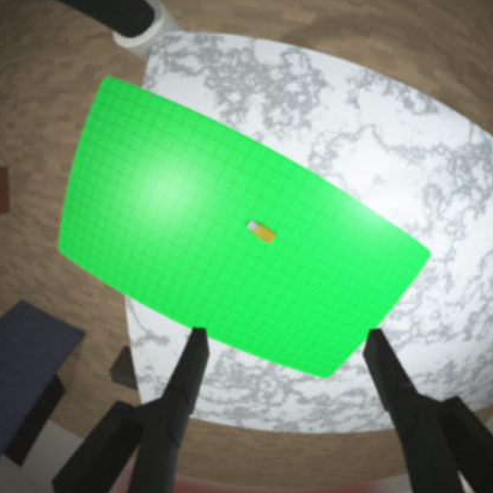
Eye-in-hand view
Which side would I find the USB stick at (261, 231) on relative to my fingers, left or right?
My answer: left.
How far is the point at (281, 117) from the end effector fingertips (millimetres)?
The gap is 292 millimetres.
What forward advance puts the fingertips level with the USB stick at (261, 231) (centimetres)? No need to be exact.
Something like 25 centimetres.
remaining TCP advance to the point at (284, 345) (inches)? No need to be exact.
About 10 inches.
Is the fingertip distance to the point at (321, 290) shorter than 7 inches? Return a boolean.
false
